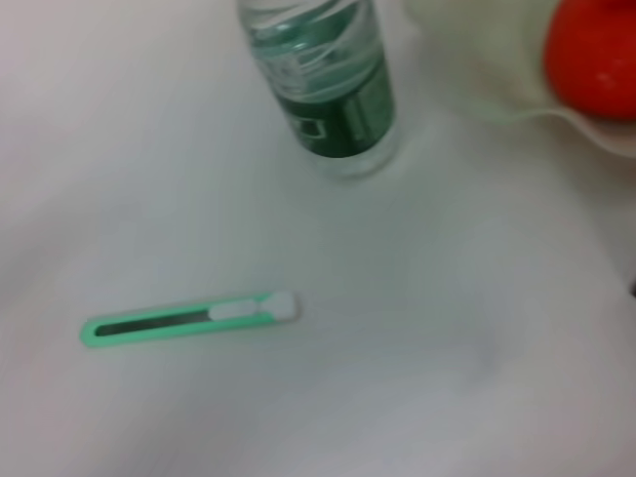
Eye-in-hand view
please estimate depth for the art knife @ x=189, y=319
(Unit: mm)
~344 mm.

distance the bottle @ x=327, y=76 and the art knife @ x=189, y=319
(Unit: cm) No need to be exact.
~16 cm.

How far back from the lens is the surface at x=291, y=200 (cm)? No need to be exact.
~37 cm.

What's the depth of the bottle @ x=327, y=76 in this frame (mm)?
~274 mm.

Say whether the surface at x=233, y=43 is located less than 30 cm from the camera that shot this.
No.

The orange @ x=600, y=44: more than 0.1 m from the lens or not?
Yes.

